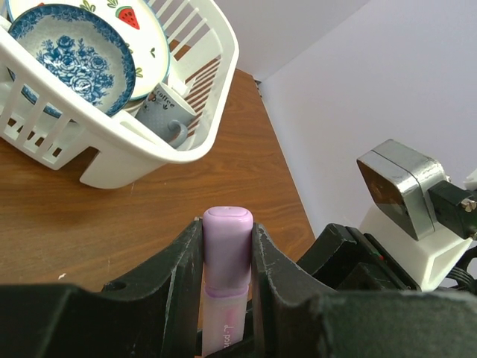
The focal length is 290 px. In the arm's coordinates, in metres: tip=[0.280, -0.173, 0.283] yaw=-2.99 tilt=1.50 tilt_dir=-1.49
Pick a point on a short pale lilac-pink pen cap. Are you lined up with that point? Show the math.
Short pale lilac-pink pen cap: at (227, 225)
Going straight down, the gripper lands at: (227, 229)
Gap right in the picture ≈ -0.012 m
Gap up in the picture ≈ -0.007 m
Picture right, in the arm's axes = (cos(yaw), sin(yaw)) = (cos(-2.99), sin(-2.99)) = (-0.989, -0.151)
Picture up, in the arm's axes = (-sin(yaw), cos(yaw)) = (0.151, -0.989)
Move = gap right × picture right + gap up × picture up = -0.012 × (-0.989, -0.151) + (-0.007) × (0.151, -0.989) = (0.011, 0.009) m
Goal = tip + move = (0.280, -0.173) + (0.011, 0.009) = (0.291, -0.164) m
Length of the move = √(0.011² + 0.009²) = 0.014 m
Lined up (within 0.02 m)? 0.014 < 0.02, so yes
